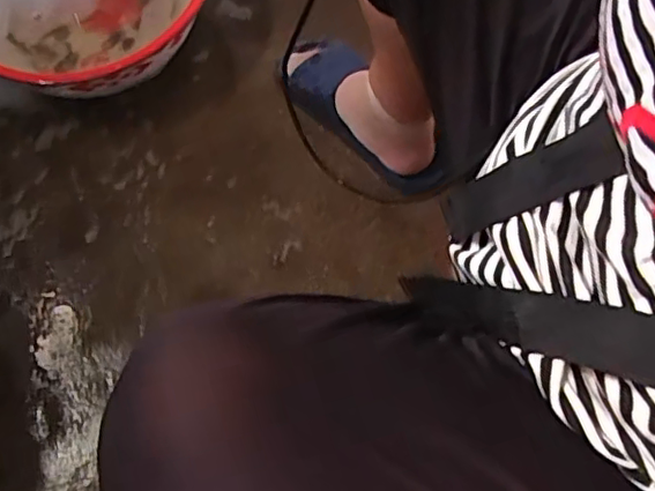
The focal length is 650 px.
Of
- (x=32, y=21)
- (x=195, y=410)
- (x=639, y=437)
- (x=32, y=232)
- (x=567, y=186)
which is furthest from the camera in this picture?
(x=32, y=21)

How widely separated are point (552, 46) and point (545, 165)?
123 mm

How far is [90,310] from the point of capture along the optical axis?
723 millimetres

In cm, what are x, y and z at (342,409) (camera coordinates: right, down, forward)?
(0.5, 6.4, 25.8)

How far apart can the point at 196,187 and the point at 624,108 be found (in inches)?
23.21

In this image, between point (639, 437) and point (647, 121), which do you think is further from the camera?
point (639, 437)

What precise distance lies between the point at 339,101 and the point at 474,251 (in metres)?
0.388

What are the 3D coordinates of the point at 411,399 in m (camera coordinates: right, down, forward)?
(0.034, 0.063, 0.275)

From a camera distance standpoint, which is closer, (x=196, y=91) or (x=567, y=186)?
(x=567, y=186)

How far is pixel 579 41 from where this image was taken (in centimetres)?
44.1

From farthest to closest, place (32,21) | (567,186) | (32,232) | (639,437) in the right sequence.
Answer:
(32,21), (32,232), (567,186), (639,437)

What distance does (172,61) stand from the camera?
845 millimetres

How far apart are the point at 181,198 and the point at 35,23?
0.327 m

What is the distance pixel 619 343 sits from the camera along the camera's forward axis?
315 millimetres

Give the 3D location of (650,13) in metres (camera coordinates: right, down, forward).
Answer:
(0.115, -0.084, 0.254)

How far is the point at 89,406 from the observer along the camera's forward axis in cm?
68.4

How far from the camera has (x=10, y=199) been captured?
777 millimetres

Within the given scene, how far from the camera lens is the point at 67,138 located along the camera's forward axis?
0.822 metres

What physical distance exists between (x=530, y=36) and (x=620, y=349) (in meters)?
0.225

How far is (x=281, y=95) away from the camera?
0.836 meters

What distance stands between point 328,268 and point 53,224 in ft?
1.114

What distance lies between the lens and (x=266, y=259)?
78.1cm

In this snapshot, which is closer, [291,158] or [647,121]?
[647,121]
